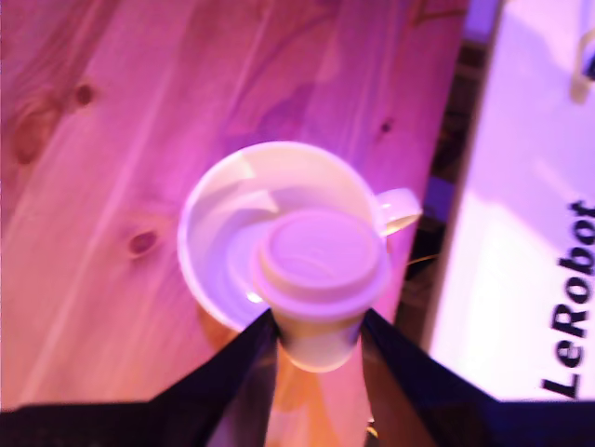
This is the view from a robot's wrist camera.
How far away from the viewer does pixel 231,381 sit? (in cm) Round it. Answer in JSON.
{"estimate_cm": 9}

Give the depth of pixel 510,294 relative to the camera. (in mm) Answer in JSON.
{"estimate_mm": 228}

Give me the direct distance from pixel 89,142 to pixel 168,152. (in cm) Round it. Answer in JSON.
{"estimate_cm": 5}

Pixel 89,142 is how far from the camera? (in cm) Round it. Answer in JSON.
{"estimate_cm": 25}

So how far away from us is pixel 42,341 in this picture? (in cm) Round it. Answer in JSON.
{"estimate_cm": 22}

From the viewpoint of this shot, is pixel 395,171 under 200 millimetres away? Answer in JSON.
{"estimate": false}

